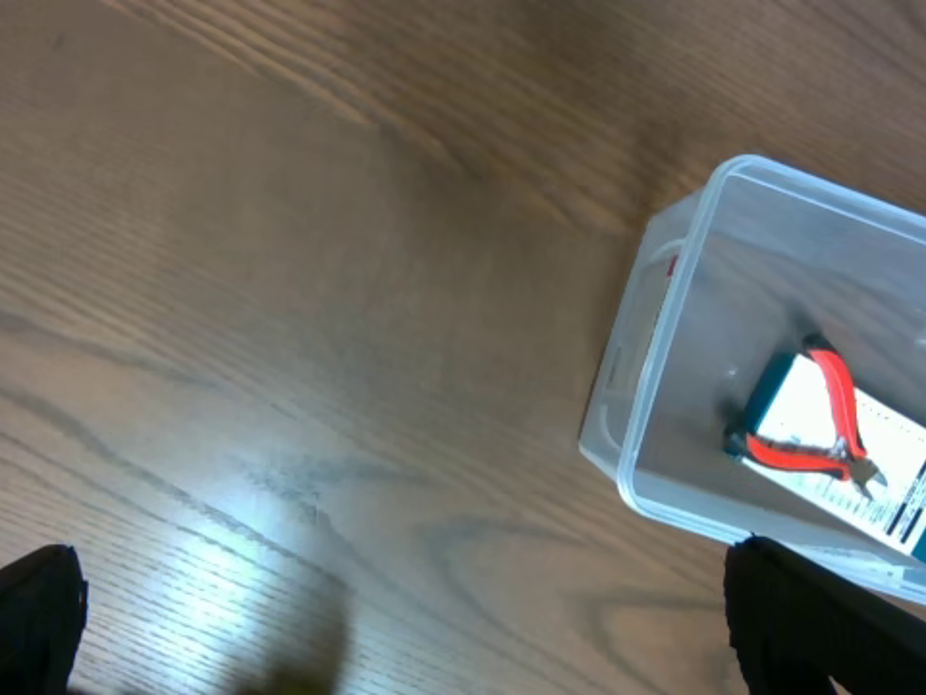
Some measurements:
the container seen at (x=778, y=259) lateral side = right
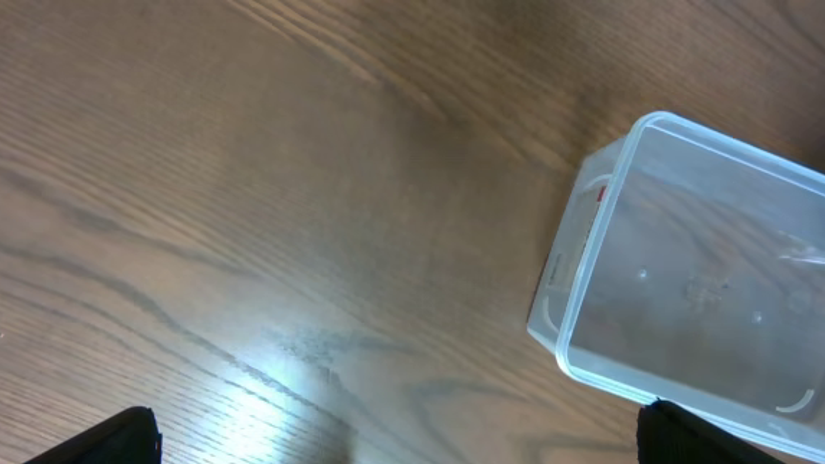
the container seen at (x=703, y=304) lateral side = right
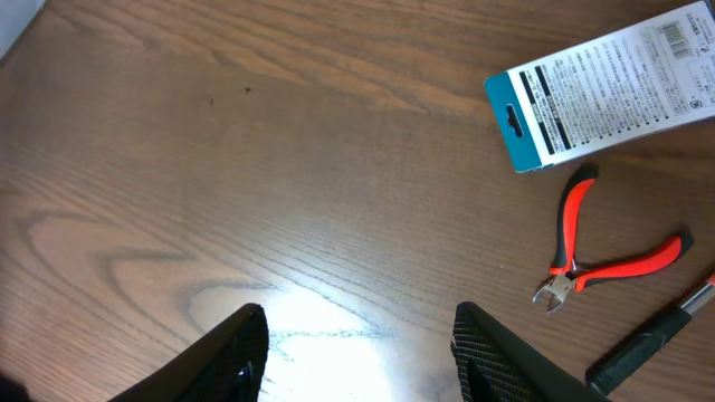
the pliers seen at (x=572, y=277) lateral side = right
